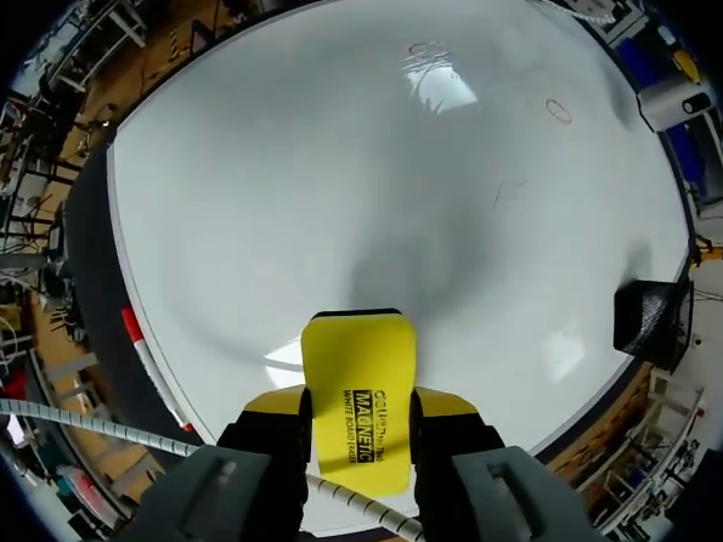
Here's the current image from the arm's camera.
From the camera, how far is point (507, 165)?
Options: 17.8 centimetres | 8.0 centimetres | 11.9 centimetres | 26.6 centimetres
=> 17.8 centimetres
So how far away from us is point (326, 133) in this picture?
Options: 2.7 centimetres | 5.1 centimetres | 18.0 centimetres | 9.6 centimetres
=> 18.0 centimetres
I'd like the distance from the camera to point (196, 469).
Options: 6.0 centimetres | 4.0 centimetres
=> 4.0 centimetres
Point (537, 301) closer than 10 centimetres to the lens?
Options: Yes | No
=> No
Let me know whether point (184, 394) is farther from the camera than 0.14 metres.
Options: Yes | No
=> Yes
